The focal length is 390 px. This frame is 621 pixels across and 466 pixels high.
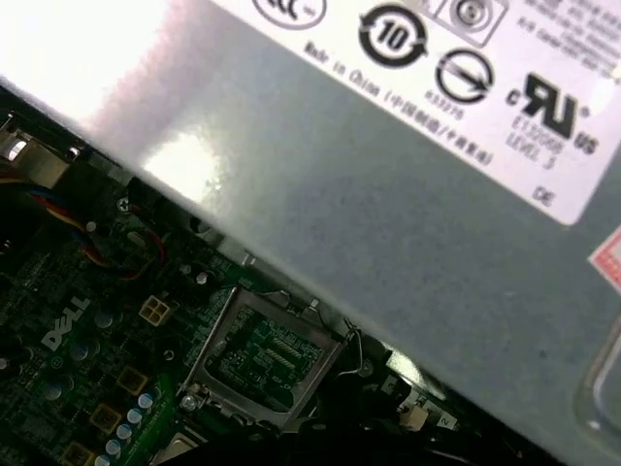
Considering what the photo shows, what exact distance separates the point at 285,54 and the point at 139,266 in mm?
158

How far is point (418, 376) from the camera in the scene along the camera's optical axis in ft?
0.590

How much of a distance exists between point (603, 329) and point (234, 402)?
0.157m

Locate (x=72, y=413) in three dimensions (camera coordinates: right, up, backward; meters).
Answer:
(-0.103, -0.076, -0.164)

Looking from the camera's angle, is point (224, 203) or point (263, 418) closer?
point (224, 203)

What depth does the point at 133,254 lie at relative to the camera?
6.86 inches

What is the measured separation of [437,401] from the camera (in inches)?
6.81

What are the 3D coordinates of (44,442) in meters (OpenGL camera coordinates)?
(-0.115, -0.088, -0.164)

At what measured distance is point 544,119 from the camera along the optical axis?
3.8 centimetres

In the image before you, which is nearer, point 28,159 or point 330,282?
point 330,282

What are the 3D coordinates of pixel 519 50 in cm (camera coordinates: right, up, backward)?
(2.1, 1.9, -3.9)

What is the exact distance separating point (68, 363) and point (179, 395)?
0.169 ft

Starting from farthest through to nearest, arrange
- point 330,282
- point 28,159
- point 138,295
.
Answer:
point 138,295 > point 28,159 > point 330,282

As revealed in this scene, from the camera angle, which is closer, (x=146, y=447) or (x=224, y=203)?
(x=224, y=203)

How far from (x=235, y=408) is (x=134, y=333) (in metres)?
0.056

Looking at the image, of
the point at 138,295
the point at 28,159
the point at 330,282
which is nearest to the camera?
the point at 330,282

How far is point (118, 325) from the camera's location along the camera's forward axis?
6.72 inches

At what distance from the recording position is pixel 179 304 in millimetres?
172

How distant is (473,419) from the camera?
166mm

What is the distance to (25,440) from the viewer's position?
164 mm

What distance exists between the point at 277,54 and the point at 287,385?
0.519 ft

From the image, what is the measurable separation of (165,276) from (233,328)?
39 mm

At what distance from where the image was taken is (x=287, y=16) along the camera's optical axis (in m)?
0.038
